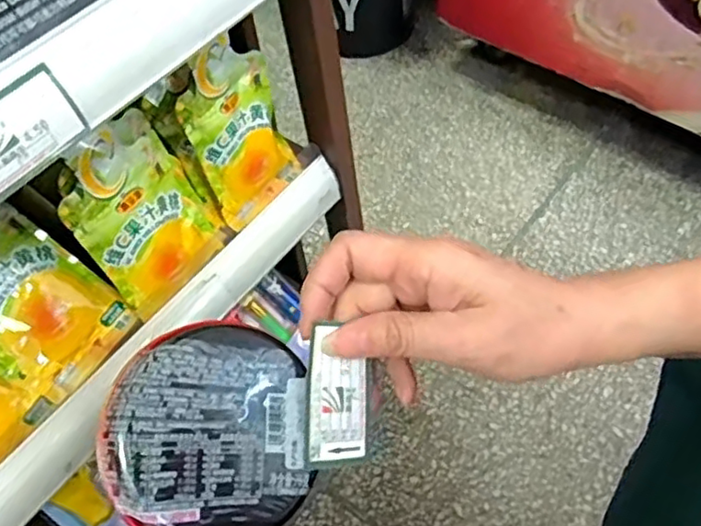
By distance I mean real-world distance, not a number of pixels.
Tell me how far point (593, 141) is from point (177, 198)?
2.571ft

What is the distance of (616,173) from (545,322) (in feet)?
2.569

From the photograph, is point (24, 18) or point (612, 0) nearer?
point (24, 18)

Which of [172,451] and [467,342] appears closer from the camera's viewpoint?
[172,451]

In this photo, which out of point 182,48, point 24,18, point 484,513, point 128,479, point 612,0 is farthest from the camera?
point 612,0

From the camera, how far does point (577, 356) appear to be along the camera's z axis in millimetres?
276

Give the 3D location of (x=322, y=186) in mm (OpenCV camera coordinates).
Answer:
(-23, -62, 508)

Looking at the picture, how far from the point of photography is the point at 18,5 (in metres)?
0.261

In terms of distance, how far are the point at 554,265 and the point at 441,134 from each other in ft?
0.965

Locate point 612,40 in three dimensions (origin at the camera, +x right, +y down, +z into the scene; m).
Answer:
(0.353, -0.299, 0.847)

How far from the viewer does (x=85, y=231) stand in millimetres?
379

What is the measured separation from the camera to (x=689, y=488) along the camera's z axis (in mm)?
418

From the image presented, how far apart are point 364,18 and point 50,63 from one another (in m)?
0.881

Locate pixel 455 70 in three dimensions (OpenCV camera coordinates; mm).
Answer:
(185, -340, 1113)

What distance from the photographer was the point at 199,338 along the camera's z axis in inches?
10.16

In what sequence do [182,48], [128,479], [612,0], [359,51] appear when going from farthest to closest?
1. [359,51]
2. [612,0]
3. [182,48]
4. [128,479]

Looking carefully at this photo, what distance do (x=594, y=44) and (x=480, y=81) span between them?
0.251 m

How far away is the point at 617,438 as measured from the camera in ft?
2.379

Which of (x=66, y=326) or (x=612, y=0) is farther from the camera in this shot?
(x=612, y=0)

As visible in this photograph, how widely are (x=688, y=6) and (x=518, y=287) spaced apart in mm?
667

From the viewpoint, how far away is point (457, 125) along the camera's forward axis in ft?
3.408

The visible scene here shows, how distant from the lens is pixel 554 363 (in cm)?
27.4

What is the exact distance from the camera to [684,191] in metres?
0.942
